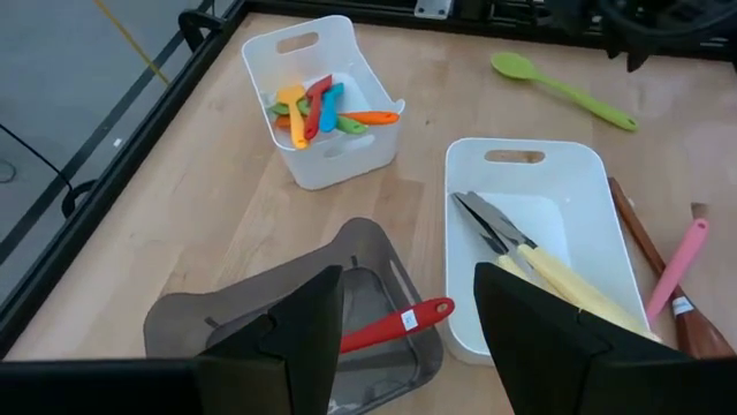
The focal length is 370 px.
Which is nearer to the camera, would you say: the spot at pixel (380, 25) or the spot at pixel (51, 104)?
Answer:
The spot at pixel (380, 25)
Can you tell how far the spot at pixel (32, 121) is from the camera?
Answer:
About 1.78 m
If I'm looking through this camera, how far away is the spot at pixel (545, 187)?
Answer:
About 0.39 m
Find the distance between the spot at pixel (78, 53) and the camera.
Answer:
About 2.07 m
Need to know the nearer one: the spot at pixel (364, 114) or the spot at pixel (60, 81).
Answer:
The spot at pixel (364, 114)
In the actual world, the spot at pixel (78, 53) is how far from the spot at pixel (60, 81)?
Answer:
About 0.24 m
